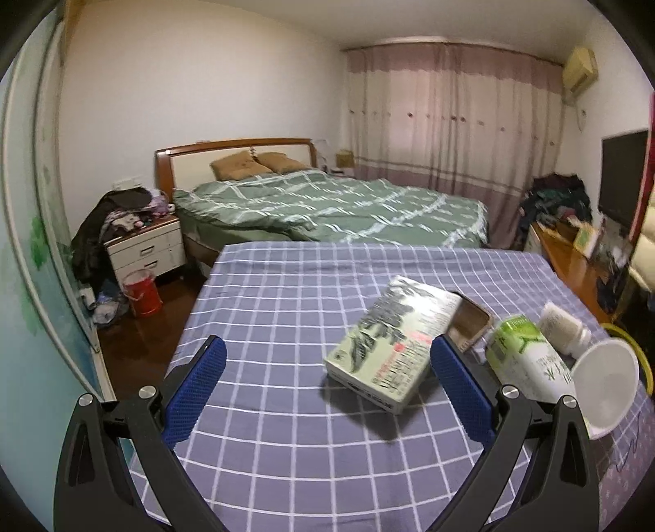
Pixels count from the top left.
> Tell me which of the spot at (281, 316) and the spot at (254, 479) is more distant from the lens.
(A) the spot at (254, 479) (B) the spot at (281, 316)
(B) the spot at (281, 316)
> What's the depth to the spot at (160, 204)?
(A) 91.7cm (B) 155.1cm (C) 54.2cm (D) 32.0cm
(B) 155.1cm
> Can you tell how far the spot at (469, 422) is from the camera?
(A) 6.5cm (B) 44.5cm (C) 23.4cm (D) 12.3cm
(A) 6.5cm
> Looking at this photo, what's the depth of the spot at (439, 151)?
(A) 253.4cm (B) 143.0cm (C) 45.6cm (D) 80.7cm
(A) 253.4cm
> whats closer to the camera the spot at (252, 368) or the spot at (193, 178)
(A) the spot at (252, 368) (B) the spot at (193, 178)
(A) the spot at (252, 368)
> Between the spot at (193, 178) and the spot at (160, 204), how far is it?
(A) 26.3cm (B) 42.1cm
(B) 42.1cm
